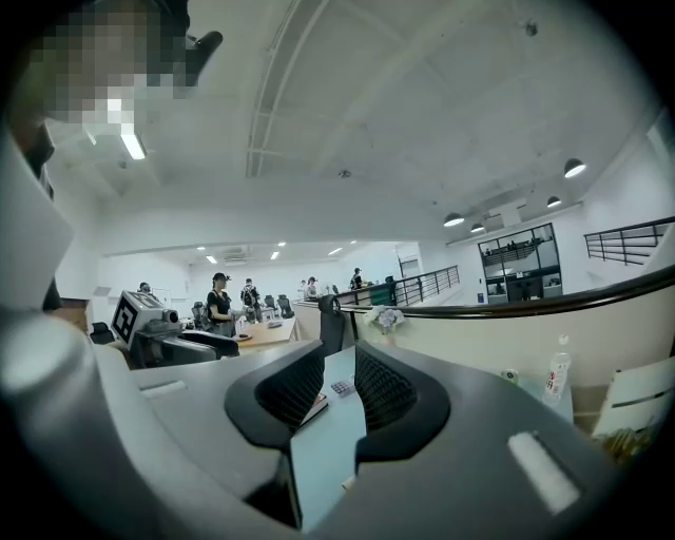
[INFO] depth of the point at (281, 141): 6.6 ft.
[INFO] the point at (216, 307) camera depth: 5.6 ft.
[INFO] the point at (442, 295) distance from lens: 15.8 ft.
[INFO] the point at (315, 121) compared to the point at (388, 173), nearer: The point at (315, 121).
